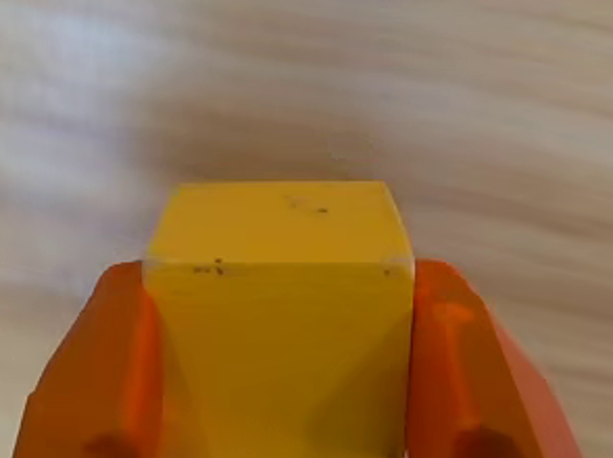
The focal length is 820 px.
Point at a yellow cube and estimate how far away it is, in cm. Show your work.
Position in the image: (276, 282)
Opposite edges: (161, 327), (409, 327)
Size in the image = 409 - 161 = 248 px
Physical size ≈ 3.9 cm
Distance from the camera = focal length · physical size / size in the image = 820 · 3.9 / 248 = 12.9 cm
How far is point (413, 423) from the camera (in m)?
0.129
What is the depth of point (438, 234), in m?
0.189
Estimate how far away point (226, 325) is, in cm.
12.8
